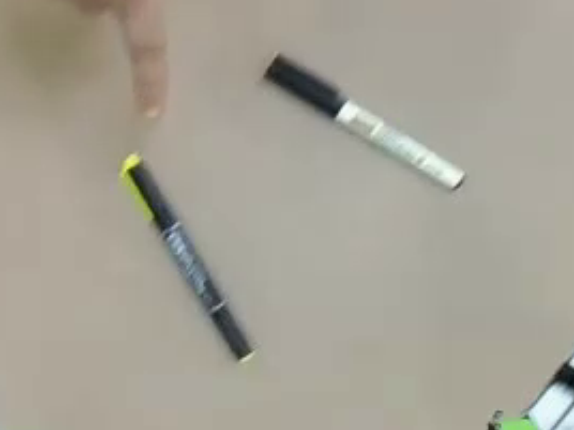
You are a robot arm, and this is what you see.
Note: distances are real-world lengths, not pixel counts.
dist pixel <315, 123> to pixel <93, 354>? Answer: about 7.4 inches
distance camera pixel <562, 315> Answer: about 18.7 inches
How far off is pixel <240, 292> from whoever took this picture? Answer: about 17.4 inches
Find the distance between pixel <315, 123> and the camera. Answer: about 18.3 inches
